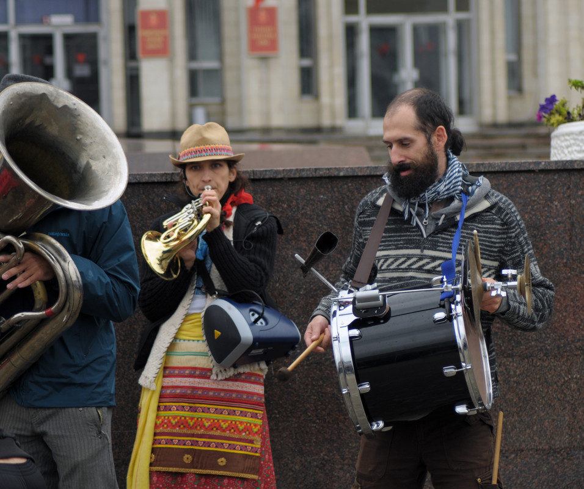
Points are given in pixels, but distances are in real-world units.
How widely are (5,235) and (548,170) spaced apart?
4380 millimetres

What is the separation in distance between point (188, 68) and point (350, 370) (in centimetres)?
2687

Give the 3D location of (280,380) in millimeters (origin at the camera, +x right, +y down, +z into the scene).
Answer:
(-37, 446, 5461)

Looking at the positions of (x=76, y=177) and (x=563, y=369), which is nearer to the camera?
(x=76, y=177)

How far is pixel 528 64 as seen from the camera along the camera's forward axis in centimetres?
3272

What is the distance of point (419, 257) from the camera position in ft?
20.0

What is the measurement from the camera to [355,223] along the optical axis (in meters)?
6.71

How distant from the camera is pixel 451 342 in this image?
5.32 metres

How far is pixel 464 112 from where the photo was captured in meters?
33.1

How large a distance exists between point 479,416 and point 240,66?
26261mm

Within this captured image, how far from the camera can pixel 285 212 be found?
9.25 meters

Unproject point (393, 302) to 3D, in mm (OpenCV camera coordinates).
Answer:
(340, 195, 5586)

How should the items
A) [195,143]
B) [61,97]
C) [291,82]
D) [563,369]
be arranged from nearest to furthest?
[61,97] → [195,143] → [563,369] → [291,82]

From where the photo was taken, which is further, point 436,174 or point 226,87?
point 226,87

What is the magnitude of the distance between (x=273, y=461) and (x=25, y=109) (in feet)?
12.5

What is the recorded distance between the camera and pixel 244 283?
6.95m

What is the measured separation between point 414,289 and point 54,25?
2751 cm

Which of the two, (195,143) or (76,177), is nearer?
(76,177)

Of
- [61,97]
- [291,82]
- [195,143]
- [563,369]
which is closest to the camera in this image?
[61,97]

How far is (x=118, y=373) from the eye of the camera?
9070mm

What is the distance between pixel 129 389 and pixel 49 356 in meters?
3.09

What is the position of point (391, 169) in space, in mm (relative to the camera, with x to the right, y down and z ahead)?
(371, -281, 6195)

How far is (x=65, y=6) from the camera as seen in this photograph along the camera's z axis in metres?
32.5
